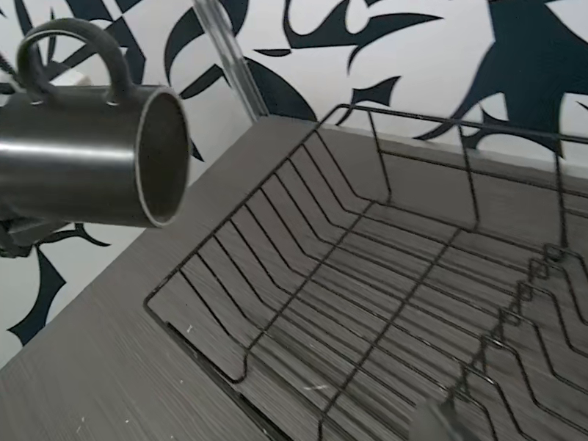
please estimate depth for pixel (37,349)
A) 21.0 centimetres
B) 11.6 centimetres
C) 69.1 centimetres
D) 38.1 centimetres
C
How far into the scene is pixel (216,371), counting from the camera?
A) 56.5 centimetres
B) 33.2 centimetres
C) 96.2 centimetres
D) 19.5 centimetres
A
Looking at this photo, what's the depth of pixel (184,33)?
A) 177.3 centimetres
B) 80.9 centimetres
B
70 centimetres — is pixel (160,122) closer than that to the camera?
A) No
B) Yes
B
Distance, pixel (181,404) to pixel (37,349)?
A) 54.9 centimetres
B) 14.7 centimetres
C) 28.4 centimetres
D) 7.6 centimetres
C
